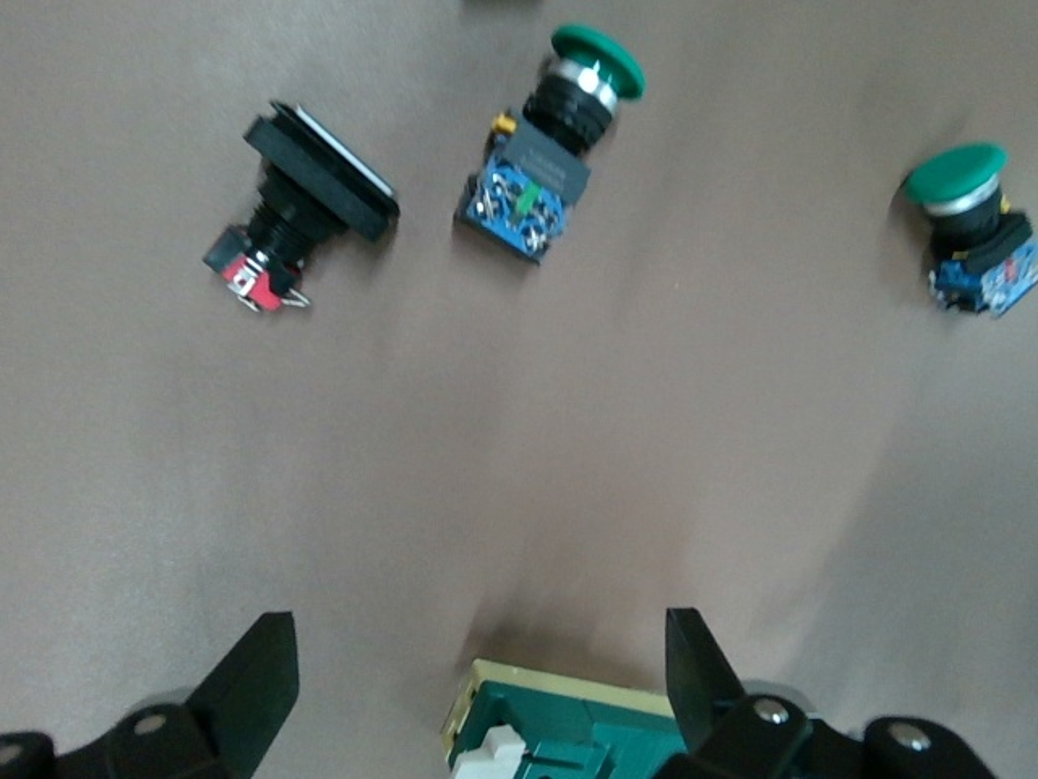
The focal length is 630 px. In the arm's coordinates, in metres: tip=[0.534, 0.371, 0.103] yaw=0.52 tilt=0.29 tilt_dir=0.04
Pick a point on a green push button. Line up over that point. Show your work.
Green push button: pixel (581, 44)
Going straight down, the gripper lands at: (430, 475)
Offset right in the picture: about 0.053 m
Offset up in the picture: about 0.160 m
Picture right, in the arm's axes = (cos(yaw), sin(yaw)) = (cos(0.52), sin(0.52)) = (0.868, 0.497)
Picture up, in the arm's axes = (-sin(yaw), cos(yaw)) = (-0.497, 0.868)
Move = offset right * picture right + offset up * picture up = 0.053 * (0.868, 0.497) + 0.160 * (-0.497, 0.868) = (-0.034, 0.165) m
Goal = tip + move = (0.534, 0.371) + (-0.034, 0.165) = (0.500, 0.536) m
Distance to move = sqrt((-0.034)^2 + 0.165^2) = 0.168 m
Lined up already (within 0.02 m)? 0.168 >= 0.02, so no
